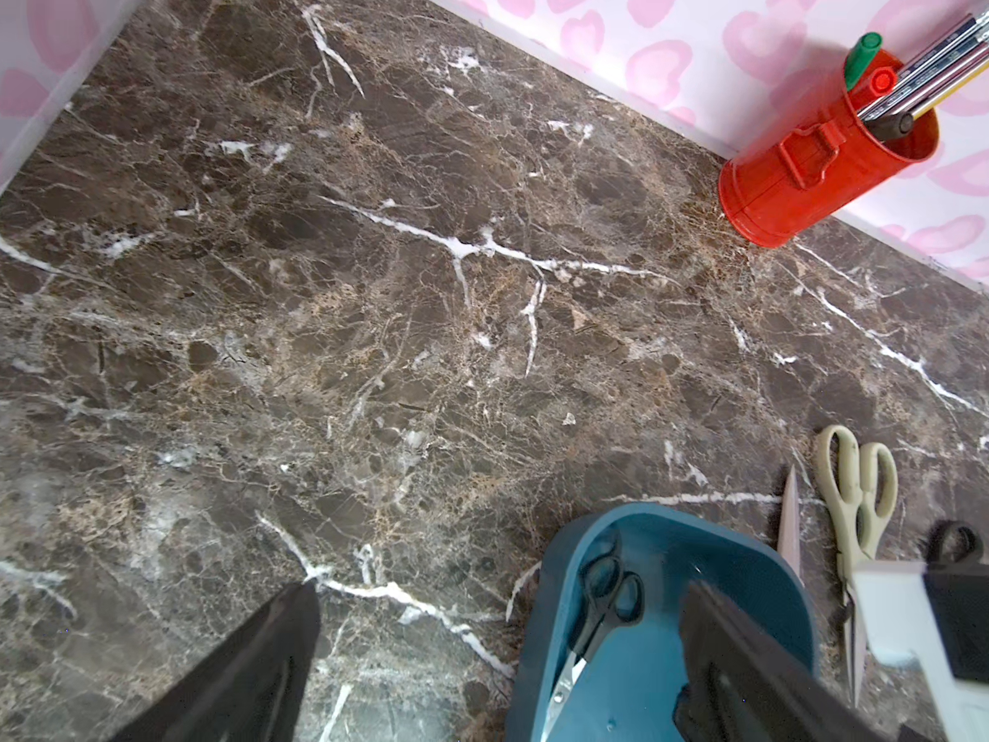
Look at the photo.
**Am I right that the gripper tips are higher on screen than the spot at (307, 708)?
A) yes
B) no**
A) yes

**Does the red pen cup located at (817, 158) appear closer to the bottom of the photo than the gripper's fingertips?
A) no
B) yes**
A) no

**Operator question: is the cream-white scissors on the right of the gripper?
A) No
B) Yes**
B) Yes

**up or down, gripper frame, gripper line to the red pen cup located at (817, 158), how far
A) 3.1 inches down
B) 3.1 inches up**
B) 3.1 inches up

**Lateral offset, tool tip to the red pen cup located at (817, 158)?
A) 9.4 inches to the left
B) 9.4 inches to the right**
B) 9.4 inches to the right

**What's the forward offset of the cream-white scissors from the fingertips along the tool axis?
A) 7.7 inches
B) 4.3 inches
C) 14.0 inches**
A) 7.7 inches

